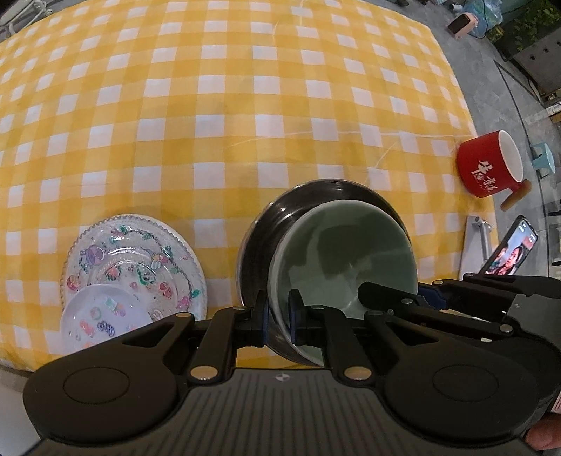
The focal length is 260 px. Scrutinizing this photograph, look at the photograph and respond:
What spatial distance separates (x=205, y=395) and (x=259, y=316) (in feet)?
0.193

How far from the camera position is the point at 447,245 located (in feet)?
0.999

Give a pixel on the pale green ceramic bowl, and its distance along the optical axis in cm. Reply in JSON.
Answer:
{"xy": [336, 253], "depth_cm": 17.2}

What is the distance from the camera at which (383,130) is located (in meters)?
0.297

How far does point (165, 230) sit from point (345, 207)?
15.5cm

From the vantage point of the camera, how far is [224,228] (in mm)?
240

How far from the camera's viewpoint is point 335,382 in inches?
2.20

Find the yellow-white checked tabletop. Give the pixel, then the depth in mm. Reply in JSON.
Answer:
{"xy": [245, 116], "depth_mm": 256}

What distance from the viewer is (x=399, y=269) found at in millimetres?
156

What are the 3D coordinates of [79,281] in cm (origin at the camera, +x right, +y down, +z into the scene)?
(-18.8, 4.4, 18.7)

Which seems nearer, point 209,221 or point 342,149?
point 209,221

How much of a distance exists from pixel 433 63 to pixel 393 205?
32.9 centimetres

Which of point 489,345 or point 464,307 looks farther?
point 464,307

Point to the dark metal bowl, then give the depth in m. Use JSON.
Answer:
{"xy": [255, 239], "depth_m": 0.151}

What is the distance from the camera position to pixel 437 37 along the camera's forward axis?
3.259 feet

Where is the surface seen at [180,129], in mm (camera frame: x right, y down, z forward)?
(-104, -107, 238)

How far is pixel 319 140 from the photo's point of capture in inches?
10.74

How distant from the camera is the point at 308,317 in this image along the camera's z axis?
108mm

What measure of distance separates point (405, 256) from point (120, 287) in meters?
0.229

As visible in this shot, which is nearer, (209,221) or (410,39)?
(209,221)
